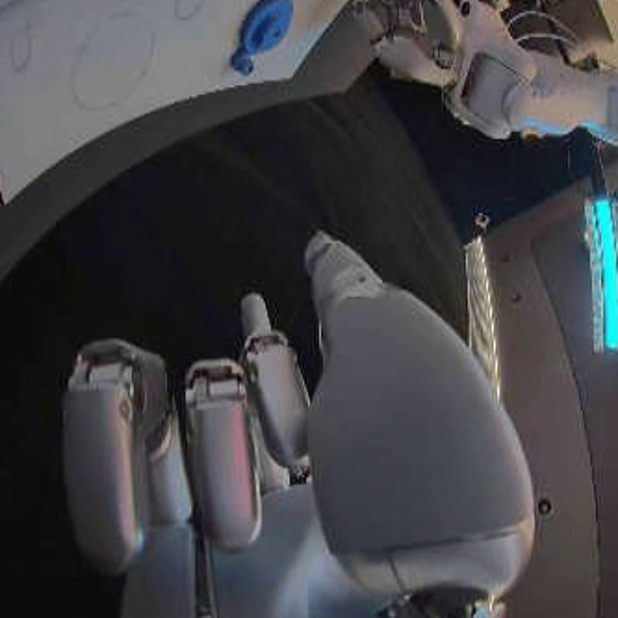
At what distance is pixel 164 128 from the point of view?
22.7 cm

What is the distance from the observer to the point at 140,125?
18.7 centimetres

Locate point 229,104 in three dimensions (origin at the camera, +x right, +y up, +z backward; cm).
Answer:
(-11.4, 22.8, -30.1)

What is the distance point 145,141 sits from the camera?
215 mm

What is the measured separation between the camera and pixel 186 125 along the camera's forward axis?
0.26m

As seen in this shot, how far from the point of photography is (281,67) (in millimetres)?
301

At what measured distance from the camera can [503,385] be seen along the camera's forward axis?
164.8 centimetres

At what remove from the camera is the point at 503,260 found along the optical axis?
2.30 meters

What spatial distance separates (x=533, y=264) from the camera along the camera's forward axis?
1951mm

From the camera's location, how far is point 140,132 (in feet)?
0.64
